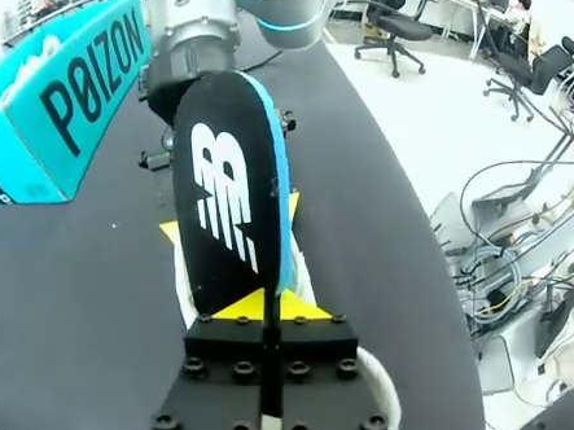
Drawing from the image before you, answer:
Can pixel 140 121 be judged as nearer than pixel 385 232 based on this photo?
No

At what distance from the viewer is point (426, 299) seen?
9.35 inches

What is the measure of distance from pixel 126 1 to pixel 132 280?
0.47m

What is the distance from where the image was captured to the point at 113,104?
34.9 cm

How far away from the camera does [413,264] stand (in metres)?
0.26

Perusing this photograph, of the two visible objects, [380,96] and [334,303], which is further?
[380,96]

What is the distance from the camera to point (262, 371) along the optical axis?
7.2 centimetres

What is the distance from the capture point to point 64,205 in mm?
264

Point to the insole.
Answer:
(231, 187)

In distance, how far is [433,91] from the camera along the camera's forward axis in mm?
1825

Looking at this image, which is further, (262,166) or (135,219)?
(135,219)

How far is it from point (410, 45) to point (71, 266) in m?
3.19

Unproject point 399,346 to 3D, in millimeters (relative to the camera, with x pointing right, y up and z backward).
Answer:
(103, -121, -213)

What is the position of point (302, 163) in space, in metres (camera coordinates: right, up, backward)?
(0.019, 0.060, -0.318)

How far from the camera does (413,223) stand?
0.28 meters

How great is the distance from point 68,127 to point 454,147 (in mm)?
1858

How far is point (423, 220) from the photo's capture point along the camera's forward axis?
0.29m

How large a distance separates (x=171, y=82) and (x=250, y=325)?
0.16m
